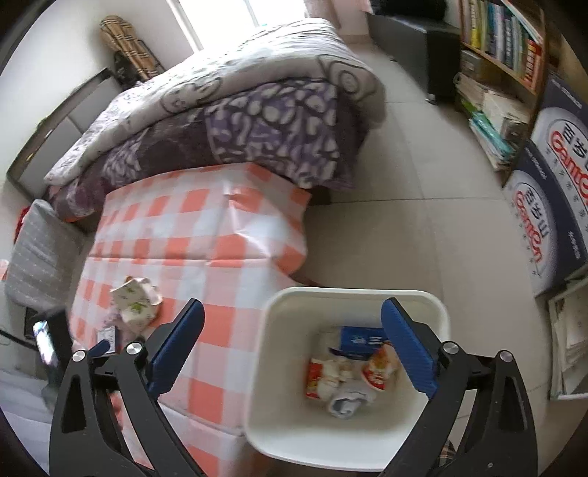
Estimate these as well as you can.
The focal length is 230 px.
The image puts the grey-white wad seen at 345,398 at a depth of 334 millimetres.
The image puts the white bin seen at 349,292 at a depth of 256 millimetres.
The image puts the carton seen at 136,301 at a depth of 308 millimetres.
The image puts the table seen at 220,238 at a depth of 353 millimetres.
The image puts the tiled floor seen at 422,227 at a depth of 547 millimetres.
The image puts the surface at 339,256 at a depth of 577 millimetres.
